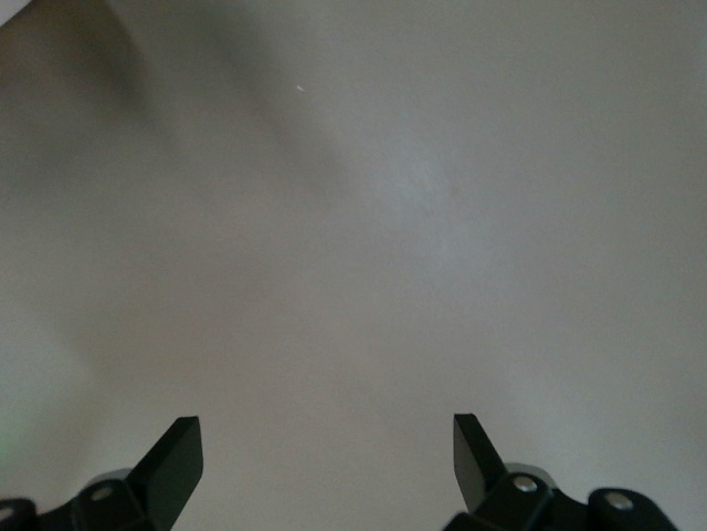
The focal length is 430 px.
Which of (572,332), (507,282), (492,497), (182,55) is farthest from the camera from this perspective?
(572,332)

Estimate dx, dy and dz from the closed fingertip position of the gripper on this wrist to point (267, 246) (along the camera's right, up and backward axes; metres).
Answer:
(-0.078, 0.081, -0.267)

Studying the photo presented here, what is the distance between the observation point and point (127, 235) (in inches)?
16.38

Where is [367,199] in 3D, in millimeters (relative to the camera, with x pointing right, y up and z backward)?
(11, 66, -419)

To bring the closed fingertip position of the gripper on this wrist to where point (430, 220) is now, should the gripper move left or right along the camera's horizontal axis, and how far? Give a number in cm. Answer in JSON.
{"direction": "right", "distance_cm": 8.5}

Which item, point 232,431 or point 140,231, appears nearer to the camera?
point 140,231

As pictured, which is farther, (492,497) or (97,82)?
(97,82)

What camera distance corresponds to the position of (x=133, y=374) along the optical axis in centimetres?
48.0

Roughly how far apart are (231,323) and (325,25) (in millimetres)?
304

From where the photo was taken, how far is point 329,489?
1.872 ft

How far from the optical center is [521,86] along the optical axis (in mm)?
387

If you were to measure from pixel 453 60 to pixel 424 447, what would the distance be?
45.1 centimetres

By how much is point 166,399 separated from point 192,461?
0.402 m

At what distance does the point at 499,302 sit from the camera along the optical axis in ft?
1.555

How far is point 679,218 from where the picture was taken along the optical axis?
447 mm

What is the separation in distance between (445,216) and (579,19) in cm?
20.4

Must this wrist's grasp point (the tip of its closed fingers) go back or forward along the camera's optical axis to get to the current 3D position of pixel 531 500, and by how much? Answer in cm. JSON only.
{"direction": "back", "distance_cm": 6.6}

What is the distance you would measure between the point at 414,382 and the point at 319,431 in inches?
5.31

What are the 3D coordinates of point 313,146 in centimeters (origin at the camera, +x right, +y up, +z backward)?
(-4.0, 11.2, -39.6)

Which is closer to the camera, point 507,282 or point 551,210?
point 551,210

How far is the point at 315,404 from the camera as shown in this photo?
0.512 meters

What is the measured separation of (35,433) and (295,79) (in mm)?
505

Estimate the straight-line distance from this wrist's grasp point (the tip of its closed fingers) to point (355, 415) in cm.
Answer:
38.0

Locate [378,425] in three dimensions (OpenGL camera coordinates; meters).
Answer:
(0.028, -0.197, -0.532)

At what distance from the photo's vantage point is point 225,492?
561mm

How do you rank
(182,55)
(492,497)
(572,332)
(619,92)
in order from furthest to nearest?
(572,332), (619,92), (182,55), (492,497)

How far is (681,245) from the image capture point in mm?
460
